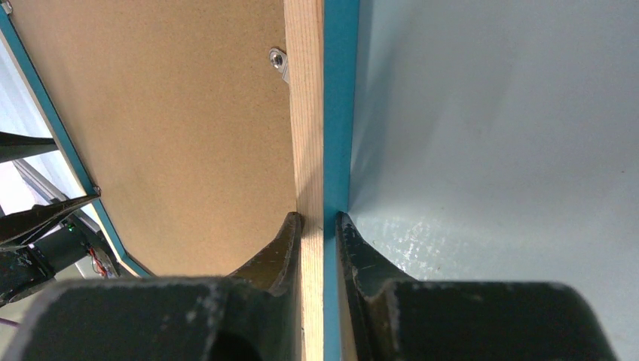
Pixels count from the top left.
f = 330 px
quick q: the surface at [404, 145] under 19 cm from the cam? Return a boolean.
true

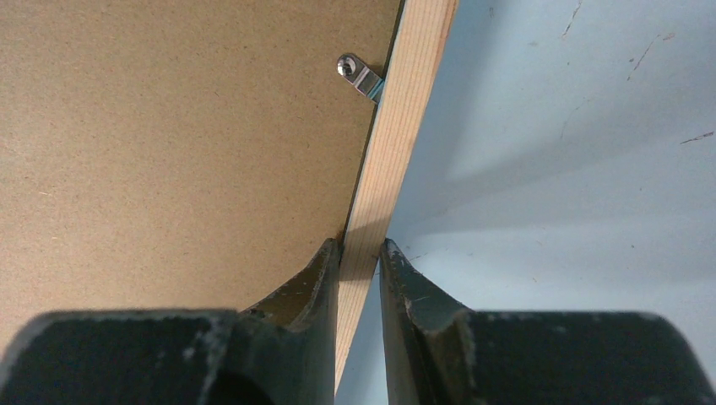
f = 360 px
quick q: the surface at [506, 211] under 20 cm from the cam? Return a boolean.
true

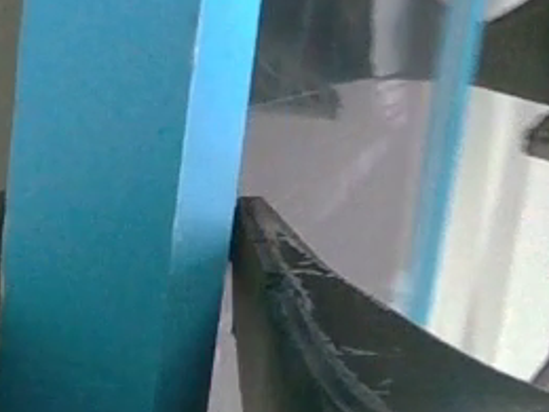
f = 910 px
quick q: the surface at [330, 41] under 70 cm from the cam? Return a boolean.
true

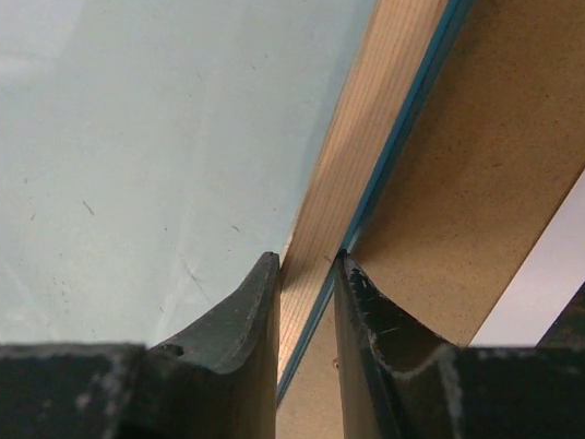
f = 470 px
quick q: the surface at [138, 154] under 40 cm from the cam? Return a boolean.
true

